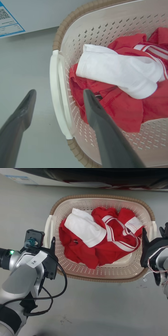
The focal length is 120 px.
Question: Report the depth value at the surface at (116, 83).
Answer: 8.3 in

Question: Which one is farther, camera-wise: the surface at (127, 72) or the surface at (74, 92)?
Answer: the surface at (74, 92)

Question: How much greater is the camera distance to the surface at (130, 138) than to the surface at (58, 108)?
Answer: 3.5 in

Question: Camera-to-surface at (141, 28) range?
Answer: 10.1 in

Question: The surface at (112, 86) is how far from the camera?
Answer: 9.4 in

